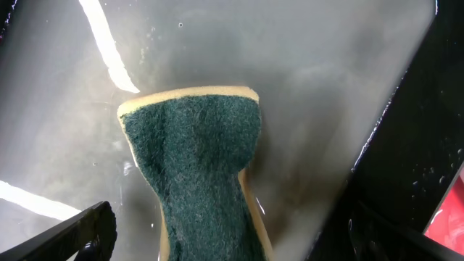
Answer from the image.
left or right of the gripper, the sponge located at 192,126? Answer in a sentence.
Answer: With the gripper as reference, the sponge located at 192,126 sits to the left.
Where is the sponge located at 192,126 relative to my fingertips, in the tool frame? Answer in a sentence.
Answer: The TCP reaches the sponge located at 192,126 after a tool-frame translation of 14 mm left, 36 mm up and 7 mm forward.
